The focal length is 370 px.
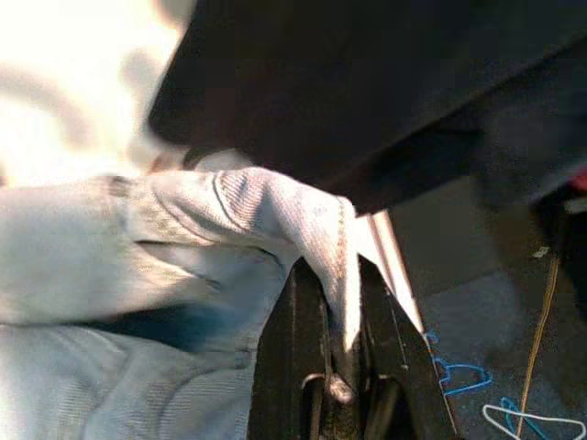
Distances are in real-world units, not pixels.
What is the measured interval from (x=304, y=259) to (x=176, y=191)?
4.3cm

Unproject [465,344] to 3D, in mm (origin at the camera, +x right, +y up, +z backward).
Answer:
(430, -322, -920)

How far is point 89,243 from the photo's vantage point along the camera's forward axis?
0.114 metres

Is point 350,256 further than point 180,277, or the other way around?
point 180,277

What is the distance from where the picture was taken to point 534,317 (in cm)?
102.8

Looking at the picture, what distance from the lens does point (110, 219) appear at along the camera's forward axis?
11.2 cm

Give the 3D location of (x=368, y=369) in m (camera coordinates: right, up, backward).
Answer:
(0.014, -0.028, -0.068)

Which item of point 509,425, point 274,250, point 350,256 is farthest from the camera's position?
point 509,425

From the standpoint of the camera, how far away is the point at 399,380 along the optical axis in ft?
0.209

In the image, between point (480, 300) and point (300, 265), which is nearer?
point (300, 265)

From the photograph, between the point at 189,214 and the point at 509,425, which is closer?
the point at 189,214

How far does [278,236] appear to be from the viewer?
0.091m

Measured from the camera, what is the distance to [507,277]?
40.97 inches

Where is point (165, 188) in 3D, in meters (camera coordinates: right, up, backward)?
(-0.037, 0.008, -0.103)

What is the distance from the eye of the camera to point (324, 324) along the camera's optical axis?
0.071 meters

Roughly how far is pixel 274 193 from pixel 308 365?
38 millimetres

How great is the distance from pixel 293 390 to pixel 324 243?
1.12 inches

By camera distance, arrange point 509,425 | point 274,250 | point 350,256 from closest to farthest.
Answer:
point 350,256 < point 274,250 < point 509,425

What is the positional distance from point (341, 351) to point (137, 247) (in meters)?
0.075

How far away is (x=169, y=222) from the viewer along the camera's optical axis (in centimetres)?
10.7

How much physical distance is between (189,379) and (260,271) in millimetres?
43

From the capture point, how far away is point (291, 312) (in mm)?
73
